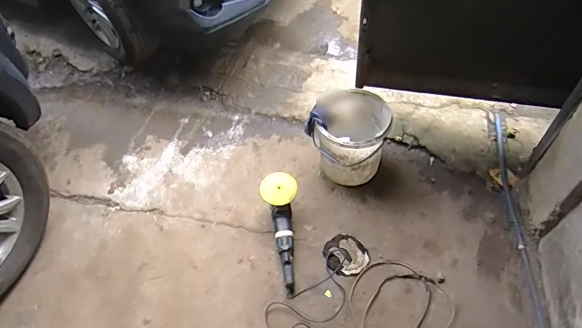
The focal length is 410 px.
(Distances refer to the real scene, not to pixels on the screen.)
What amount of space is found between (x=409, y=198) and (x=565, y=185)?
1.894 ft

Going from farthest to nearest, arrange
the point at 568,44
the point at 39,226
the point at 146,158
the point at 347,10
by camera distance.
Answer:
the point at 347,10
the point at 146,158
the point at 39,226
the point at 568,44

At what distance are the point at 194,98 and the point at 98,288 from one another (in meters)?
1.034

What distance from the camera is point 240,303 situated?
59.07 inches

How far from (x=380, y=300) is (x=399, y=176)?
56.4 centimetres

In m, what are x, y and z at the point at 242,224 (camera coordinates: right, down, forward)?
(-0.200, 0.251, 1.693)

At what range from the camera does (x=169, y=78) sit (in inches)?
87.49

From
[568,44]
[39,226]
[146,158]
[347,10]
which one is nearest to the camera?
[568,44]

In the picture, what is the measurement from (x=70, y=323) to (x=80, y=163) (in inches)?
29.60

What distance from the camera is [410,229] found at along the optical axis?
5.475ft

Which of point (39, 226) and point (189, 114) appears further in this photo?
point (189, 114)

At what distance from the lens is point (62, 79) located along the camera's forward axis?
7.852 ft

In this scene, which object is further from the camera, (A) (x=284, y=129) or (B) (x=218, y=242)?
(A) (x=284, y=129)

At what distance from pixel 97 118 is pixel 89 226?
67.2 cm

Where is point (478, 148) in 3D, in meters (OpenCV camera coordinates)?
(0.831, -0.068, 1.819)

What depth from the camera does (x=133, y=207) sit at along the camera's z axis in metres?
1.782

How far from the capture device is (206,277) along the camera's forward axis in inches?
61.62

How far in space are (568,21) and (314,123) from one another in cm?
90.7

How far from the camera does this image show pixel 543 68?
4.733ft

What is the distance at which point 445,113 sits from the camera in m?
1.976

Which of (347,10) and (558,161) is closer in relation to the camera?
(558,161)

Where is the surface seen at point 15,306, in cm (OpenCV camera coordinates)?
(-103.1, 53.4, 153.9)

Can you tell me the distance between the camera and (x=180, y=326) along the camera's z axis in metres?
1.458
